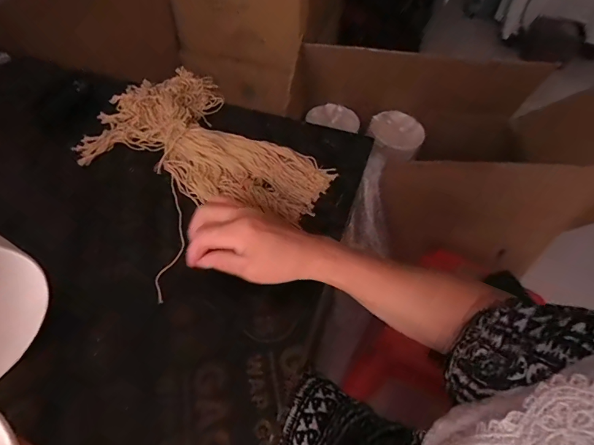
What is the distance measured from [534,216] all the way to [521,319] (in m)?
0.605

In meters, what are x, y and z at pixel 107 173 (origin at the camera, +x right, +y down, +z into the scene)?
(-0.262, -0.067, 0.527)

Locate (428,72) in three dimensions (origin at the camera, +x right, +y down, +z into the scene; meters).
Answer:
(0.367, -0.421, 1.072)

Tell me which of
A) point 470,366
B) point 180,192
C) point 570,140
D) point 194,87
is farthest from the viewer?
point 570,140

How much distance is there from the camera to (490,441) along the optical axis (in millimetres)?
220

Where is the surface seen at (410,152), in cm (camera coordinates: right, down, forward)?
(33.9, -20.9, 114.5)

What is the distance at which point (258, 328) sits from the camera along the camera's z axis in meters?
0.392

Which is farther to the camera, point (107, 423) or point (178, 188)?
point (178, 188)

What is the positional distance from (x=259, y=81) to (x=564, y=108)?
101.8 cm

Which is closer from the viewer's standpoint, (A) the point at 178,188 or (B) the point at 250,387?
(B) the point at 250,387

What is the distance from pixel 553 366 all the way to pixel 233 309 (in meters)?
0.281

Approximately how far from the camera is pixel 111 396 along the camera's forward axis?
1.178ft

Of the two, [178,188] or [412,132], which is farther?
[412,132]

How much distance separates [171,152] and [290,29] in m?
0.943

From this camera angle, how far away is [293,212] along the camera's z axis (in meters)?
0.473

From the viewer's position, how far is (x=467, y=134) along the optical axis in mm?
1311

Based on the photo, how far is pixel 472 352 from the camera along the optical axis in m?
0.320

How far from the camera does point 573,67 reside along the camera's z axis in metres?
1.006

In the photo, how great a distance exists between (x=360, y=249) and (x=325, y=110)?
1.991 ft

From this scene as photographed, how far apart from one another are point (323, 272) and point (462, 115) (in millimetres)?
1065

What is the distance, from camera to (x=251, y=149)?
528mm

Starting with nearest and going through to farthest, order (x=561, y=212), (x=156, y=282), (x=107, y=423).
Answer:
(x=107, y=423) → (x=156, y=282) → (x=561, y=212)

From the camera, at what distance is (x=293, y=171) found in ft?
1.683
